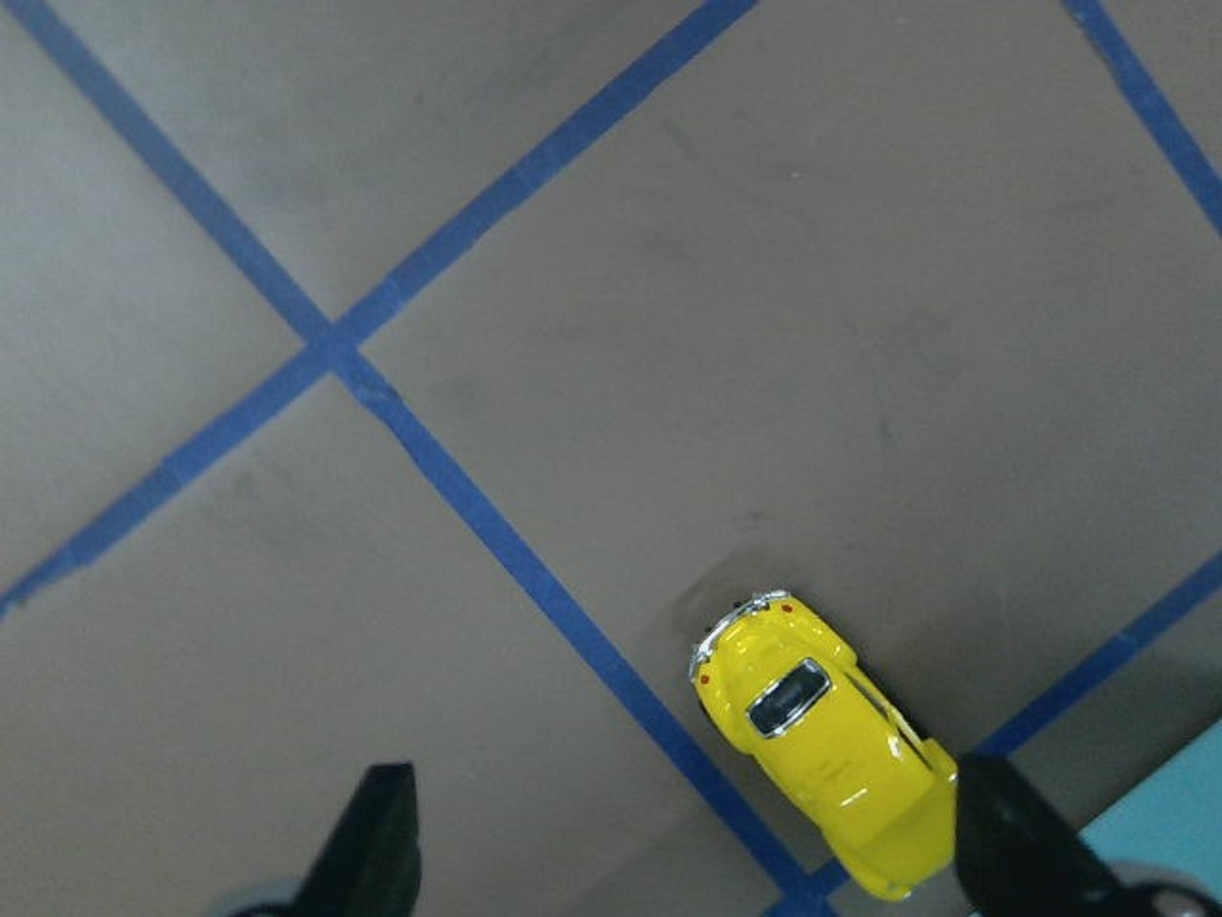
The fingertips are 12.5 cm off the work surface.
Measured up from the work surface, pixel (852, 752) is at 3.4 cm.
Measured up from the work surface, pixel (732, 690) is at 2.4 cm.
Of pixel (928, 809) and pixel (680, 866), pixel (680, 866) is lower.
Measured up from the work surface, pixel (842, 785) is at 3.5 cm.
